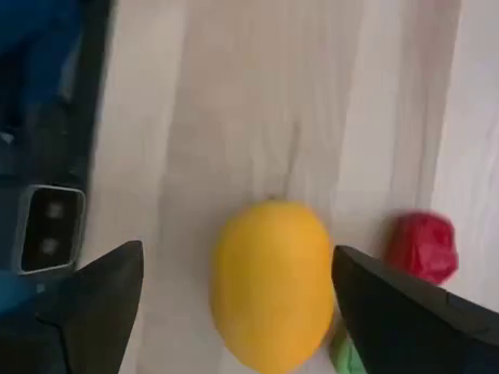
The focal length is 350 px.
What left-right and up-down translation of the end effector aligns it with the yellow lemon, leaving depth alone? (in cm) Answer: 1.4 cm right, 3.6 cm down.
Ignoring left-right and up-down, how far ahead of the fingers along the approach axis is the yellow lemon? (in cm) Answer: About 2.3 cm.
